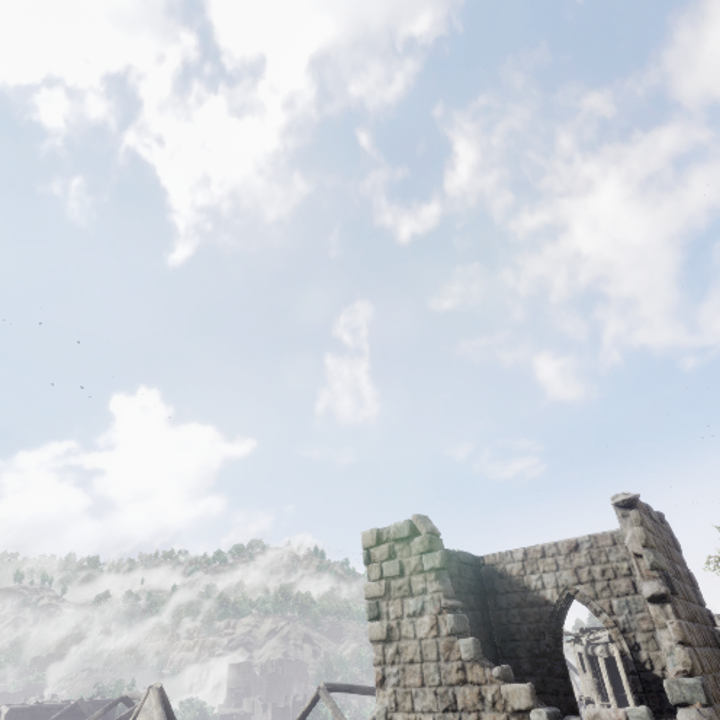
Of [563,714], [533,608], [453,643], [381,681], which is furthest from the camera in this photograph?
[533,608]

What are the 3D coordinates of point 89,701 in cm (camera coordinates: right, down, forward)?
(-2507, 3189, 4189)

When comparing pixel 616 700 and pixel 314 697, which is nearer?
pixel 616 700

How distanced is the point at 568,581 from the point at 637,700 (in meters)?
2.88

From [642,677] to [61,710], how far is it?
1771 inches

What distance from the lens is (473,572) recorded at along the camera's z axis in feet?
49.3

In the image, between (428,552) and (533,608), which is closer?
(428,552)

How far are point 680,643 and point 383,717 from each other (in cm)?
590

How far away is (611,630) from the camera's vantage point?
12.7 metres

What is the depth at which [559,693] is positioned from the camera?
12801mm

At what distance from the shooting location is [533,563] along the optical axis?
14.6 m

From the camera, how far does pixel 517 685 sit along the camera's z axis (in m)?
8.64

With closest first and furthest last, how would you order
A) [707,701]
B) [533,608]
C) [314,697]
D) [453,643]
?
[707,701], [453,643], [533,608], [314,697]

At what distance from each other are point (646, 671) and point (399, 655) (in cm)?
660

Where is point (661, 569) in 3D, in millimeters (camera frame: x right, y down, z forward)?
(5843, 4188, 9405)

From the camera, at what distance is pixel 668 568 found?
10262mm

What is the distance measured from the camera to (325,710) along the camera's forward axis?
2543 inches

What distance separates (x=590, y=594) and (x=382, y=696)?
677cm

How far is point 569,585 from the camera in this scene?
1364cm

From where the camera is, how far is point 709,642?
1036 centimetres

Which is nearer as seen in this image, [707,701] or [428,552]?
[707,701]

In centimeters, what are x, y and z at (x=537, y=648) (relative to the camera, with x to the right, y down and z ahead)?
(502, 836, 1360)

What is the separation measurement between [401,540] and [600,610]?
6.23 metres
